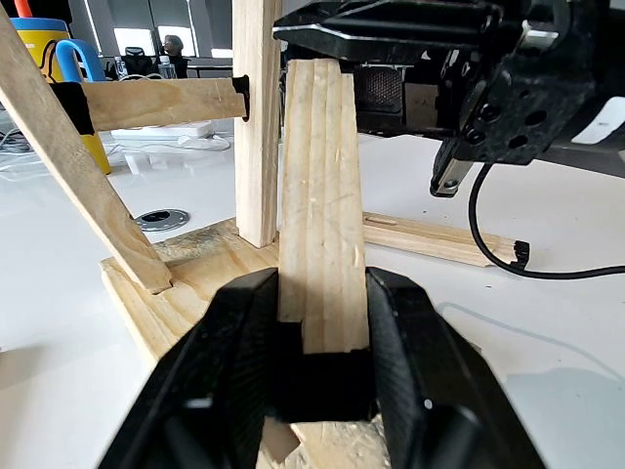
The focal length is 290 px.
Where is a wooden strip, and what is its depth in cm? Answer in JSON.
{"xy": [26, 97], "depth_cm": 13.1}
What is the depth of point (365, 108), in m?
0.127
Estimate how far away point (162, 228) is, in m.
0.328
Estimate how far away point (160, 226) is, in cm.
33.0
